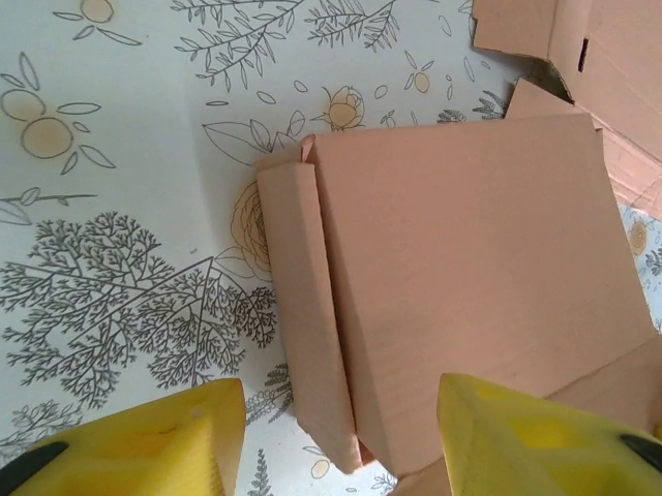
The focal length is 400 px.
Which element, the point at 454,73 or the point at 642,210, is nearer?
the point at 454,73

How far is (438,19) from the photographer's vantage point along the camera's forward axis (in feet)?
0.634

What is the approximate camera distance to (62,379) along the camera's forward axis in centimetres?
12.1

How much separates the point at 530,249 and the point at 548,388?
5.0cm

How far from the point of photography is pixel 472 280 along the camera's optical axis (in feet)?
0.435

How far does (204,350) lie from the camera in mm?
142

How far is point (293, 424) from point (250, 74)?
0.446ft

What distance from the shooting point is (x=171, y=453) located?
61 mm

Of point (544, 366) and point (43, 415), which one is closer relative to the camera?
point (43, 415)

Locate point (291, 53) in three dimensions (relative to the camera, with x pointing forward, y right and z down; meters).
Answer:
(0.155, -0.017, -0.075)

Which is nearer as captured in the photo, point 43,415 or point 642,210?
point 43,415

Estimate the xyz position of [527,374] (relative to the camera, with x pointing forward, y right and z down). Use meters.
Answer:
(0.139, 0.067, 0.044)

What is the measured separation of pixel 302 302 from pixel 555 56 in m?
0.185

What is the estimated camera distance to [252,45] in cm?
14.7

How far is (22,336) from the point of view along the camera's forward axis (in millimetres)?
115

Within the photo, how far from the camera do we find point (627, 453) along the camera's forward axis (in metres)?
0.058

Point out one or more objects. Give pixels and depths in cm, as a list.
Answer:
- big panel (465, 280): 13.1 cm

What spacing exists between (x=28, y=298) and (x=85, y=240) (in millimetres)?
22
